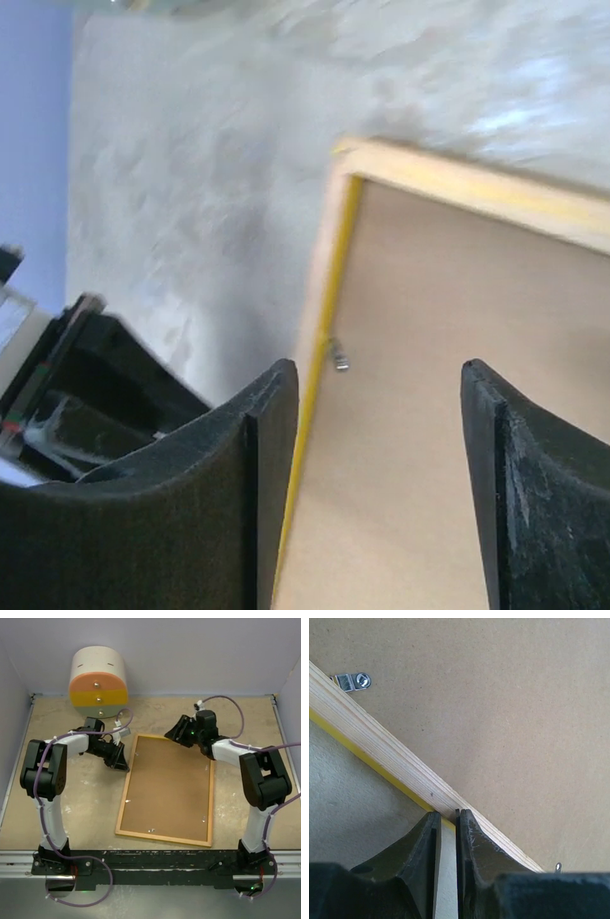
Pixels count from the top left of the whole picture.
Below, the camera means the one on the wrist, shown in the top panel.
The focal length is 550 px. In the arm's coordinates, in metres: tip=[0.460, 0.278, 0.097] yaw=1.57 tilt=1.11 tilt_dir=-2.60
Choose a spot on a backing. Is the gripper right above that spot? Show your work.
Backing: pixel (598, 383)
Where the gripper would land: (529, 353)
Error right in the picture ≈ 0.026 m
Error up in the picture ≈ -0.009 m
Picture right, in the arm's axes = (cos(yaw), sin(yaw)) = (cos(1.57), sin(1.57)) = (0.001, 1.000)
Picture up, in the arm's axes = (-sin(yaw), cos(yaw)) = (-1.000, 0.001)
Move = error right · picture right + error up · picture up = 0.026 · (0.001, 1.000) + (-0.009) · (-1.000, 0.001) = (0.009, 0.026) m
Target = tip + move = (0.460, 0.278) + (0.009, 0.026) = (0.469, 0.304) m
Distance to move = √(0.009² + 0.026²) = 0.028 m
Lined up (within 0.02 m)? 0.028 ≥ 0.02, so no
